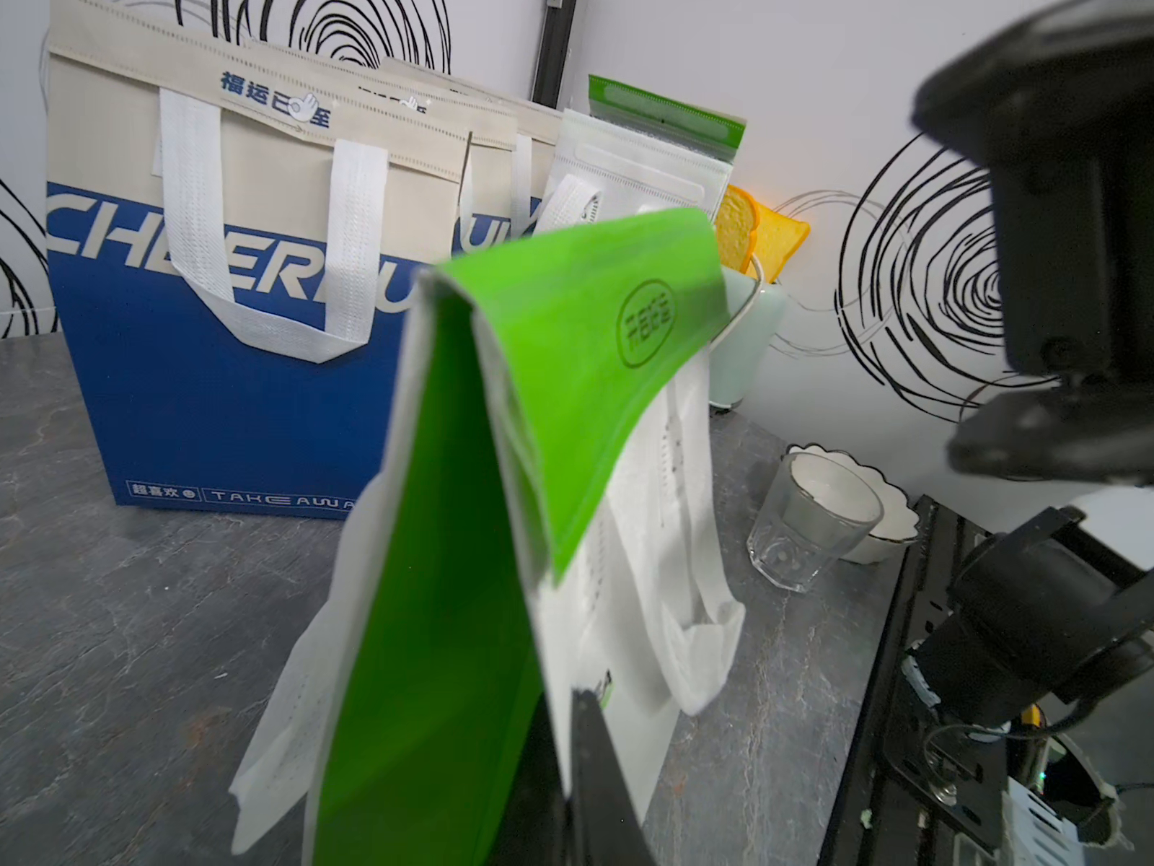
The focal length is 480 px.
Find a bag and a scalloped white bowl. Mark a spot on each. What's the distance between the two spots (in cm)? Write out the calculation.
Bag: pixel (234, 365), depth ≈ 27.9 cm
Scalloped white bowl: pixel (902, 536), depth ≈ 45.3 cm
Difference across the image ≈ 52.3 cm
Depth difference = 45.3 - 27.9 = 17.4 cm
Straight-line distance = √(difference across the image² + depth difference²) = √(52.3² + 17.4²) = 55.1 cm
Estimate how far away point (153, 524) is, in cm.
32.5
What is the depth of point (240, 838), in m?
0.215
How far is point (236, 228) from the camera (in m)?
0.256
